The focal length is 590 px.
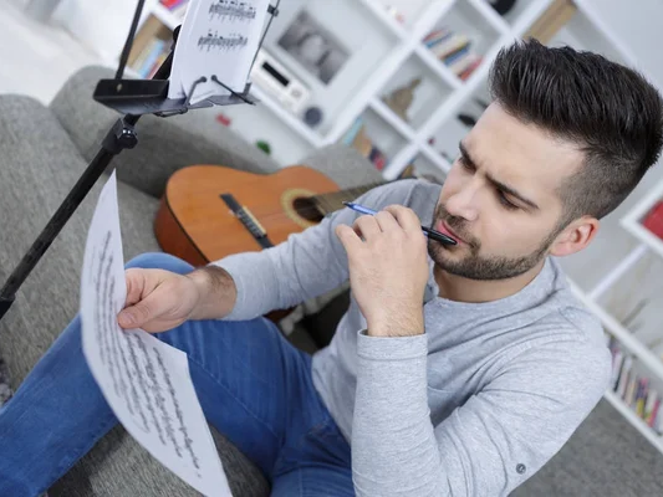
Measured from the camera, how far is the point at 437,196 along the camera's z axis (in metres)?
1.23

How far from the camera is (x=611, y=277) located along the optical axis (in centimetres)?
260

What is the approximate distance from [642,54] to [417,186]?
253 cm

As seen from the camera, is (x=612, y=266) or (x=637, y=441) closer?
(x=637, y=441)

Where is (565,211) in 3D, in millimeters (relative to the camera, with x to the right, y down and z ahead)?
(404, -63, 1012)

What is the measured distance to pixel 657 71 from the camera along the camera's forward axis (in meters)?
3.13

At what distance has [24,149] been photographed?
4.45 ft

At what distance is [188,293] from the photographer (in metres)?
0.95

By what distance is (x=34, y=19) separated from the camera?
133 inches

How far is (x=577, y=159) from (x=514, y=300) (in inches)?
10.6

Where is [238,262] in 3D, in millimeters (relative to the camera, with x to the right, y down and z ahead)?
(-178, 27, 1140)

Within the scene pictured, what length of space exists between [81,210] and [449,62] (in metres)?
2.30

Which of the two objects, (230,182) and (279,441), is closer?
(279,441)

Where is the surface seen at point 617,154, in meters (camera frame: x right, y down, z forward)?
(0.48, -0.16, 0.97)

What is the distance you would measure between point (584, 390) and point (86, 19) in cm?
359

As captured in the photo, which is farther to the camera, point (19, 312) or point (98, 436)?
point (19, 312)

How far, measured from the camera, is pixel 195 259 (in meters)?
1.47

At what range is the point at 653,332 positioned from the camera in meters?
2.78

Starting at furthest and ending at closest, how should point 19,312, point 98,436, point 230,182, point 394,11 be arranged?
point 394,11 > point 230,182 > point 19,312 > point 98,436

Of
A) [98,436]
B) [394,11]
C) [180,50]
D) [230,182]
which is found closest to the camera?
[180,50]

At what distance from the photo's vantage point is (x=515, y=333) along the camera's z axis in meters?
1.02

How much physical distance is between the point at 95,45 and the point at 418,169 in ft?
6.76

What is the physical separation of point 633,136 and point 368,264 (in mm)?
496
